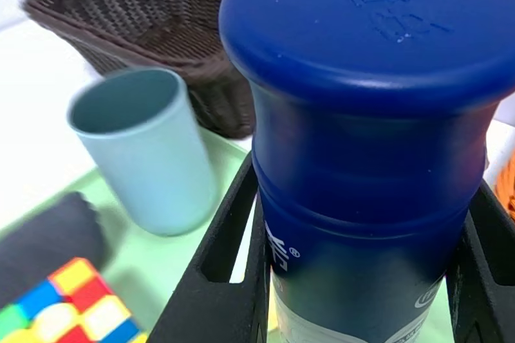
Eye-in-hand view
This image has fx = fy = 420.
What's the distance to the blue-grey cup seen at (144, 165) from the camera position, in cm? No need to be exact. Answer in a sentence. The blue-grey cup seen at (144, 165) is at a depth of 25 cm.
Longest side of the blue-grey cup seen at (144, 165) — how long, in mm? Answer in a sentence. Lengthwise, the blue-grey cup seen at (144, 165) comes in at around 119 mm.
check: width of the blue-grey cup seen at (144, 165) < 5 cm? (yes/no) No
